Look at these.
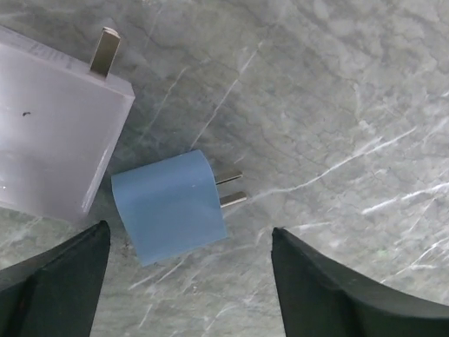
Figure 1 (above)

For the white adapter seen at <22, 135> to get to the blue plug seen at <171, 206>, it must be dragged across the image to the right.
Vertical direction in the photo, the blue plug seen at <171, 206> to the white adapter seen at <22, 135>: up.
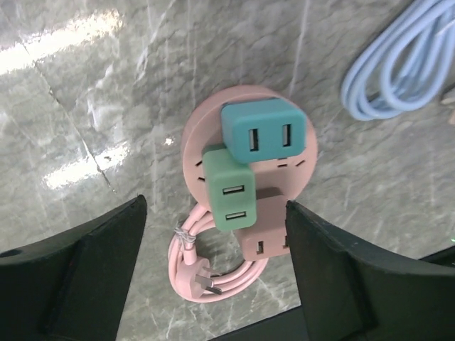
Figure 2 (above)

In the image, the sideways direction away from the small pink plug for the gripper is left.
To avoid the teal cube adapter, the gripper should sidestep left.
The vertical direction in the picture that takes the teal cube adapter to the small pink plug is down.
